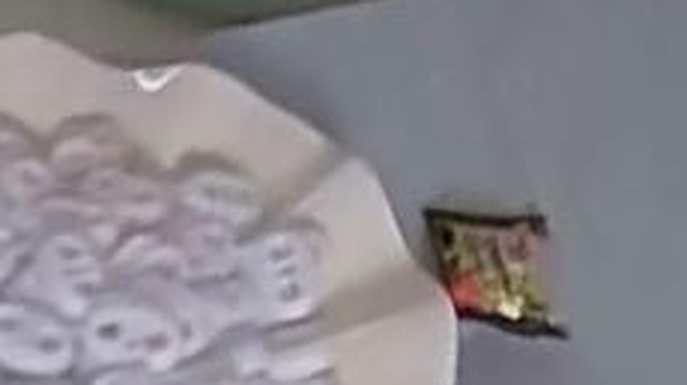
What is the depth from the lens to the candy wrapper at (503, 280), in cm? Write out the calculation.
Edges: (426, 208), (566, 336)
Actual size across the line of sight ≈ 4.7 cm
Size in the image = √((566 - 426)² + (336 - 208)²) = 190 px
Focal length ≈ 1790 px
Distance = focal length · actual size / size in the image = 1790 · 4.7 / 190 = 44.3 cm
